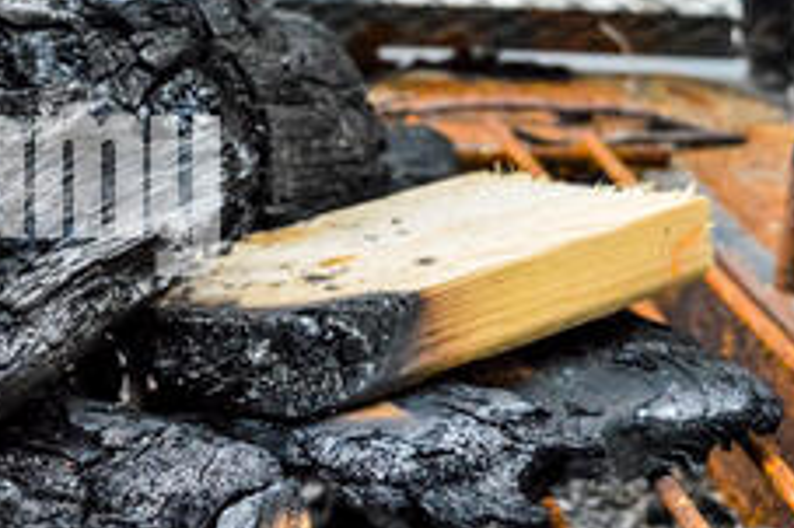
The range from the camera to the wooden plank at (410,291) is 920 mm.
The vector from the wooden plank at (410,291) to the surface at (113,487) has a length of 133 mm.
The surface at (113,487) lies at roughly 883 mm from the camera.
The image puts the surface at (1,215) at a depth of 875 mm.
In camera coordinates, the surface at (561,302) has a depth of 957 mm.
